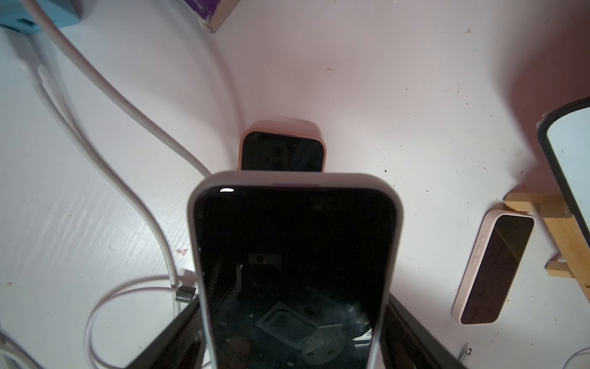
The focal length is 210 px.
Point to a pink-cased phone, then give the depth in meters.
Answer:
(283, 154), 0.174 meters

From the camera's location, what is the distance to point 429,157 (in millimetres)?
220

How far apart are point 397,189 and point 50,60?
297 mm

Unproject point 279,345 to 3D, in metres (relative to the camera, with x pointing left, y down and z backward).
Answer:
(0.006, 0.065, -0.089)

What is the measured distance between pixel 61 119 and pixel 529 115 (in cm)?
44.5

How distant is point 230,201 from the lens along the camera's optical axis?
0.07 meters

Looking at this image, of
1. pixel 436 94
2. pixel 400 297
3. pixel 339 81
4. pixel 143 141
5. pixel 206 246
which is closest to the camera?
pixel 206 246

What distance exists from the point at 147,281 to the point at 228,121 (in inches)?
5.88

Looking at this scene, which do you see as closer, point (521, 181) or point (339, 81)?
point (339, 81)

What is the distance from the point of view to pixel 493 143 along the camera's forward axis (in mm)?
236

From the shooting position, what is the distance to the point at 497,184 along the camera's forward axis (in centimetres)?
25.1

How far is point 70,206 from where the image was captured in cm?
15.7

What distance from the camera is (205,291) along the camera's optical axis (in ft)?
0.25

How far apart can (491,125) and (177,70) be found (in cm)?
31.8

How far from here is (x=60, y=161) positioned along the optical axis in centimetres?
15.0

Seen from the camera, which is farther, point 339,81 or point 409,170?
point 409,170

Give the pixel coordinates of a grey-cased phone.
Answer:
[294, 243]

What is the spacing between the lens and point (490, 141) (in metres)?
0.23

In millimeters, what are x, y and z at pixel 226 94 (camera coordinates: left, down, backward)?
(53, -66, -164)
